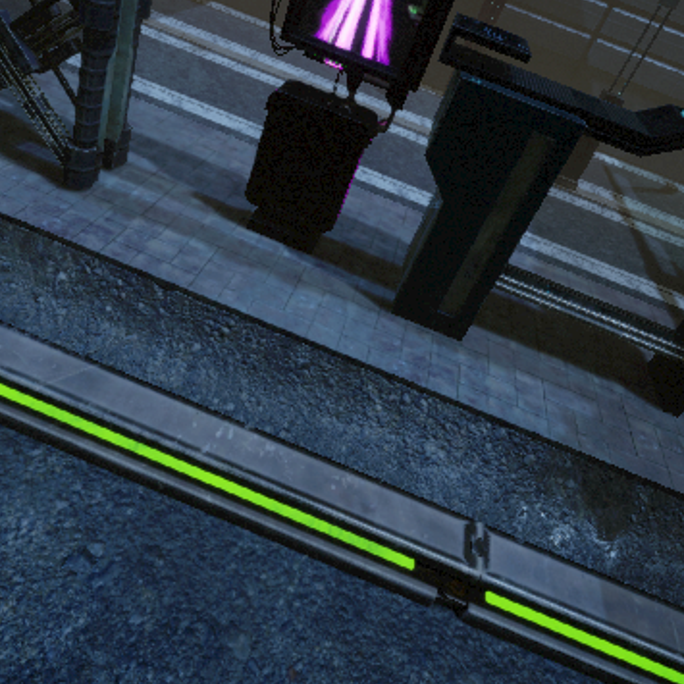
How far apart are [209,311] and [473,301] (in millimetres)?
3617

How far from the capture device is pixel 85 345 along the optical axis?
776 cm

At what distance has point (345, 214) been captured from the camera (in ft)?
35.6

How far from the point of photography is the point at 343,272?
9414 mm

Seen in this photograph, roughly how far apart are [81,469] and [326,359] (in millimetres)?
3126

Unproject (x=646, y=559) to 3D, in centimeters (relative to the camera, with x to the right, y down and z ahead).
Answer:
(375, 262, 823)

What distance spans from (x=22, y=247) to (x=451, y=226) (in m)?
5.66

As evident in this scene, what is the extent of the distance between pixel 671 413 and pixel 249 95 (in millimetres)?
10635

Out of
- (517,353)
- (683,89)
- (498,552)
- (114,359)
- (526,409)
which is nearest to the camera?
(498,552)

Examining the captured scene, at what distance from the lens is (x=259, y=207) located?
9.13 m

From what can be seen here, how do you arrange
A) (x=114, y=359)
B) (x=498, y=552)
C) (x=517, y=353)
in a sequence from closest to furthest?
(x=498, y=552) < (x=114, y=359) < (x=517, y=353)

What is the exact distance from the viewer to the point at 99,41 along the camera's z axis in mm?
7335

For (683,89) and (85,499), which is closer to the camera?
(85,499)

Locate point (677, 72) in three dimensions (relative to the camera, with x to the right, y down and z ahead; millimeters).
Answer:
(9982, -8114, 17932)

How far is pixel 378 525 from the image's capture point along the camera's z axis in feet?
22.1

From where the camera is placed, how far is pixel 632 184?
1827 cm

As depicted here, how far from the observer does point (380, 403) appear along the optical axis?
26.6 ft

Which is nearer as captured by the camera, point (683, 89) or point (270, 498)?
point (270, 498)

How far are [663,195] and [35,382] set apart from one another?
18101 mm

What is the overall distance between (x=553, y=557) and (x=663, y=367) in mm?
4213

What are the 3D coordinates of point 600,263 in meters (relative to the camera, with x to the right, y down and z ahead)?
(5.34, -1.72, 12.94)

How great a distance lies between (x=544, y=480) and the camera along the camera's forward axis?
823cm

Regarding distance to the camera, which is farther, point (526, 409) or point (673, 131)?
point (526, 409)
